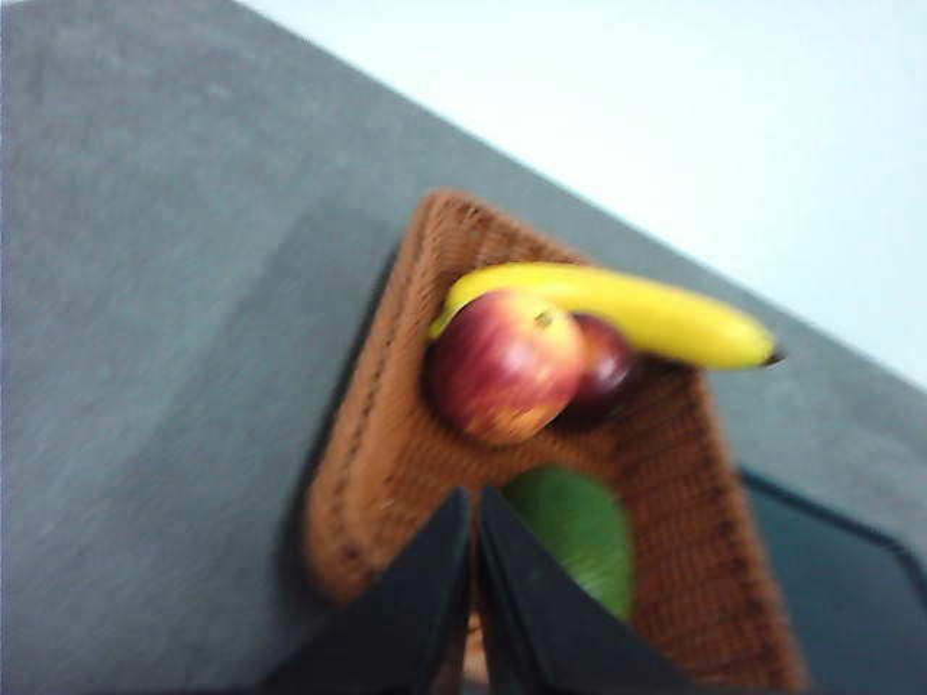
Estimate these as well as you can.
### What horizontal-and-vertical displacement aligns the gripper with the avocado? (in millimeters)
right 38 mm, down 80 mm

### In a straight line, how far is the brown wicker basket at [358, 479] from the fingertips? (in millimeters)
94 mm

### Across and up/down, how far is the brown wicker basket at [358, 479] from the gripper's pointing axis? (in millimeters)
left 38 mm, down 41 mm

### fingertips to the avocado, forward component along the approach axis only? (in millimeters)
100 mm

